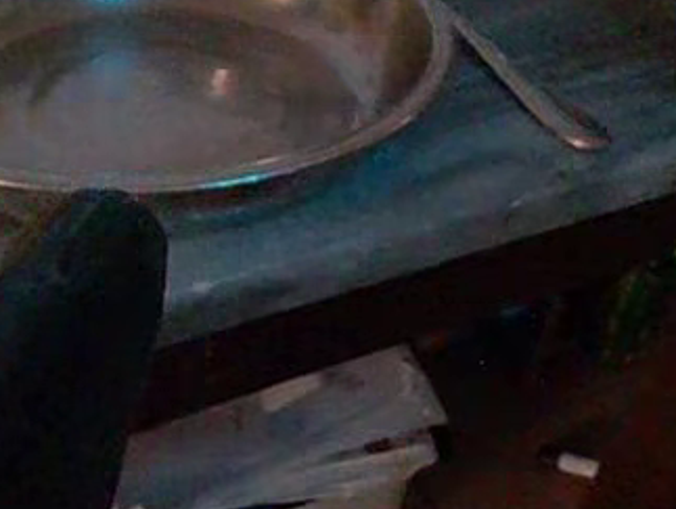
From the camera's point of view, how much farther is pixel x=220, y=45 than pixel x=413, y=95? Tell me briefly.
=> 56 millimetres, approximately.
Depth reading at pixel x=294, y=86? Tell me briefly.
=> 252 millimetres, roughly.
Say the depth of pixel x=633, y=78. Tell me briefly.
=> 268 millimetres or so.
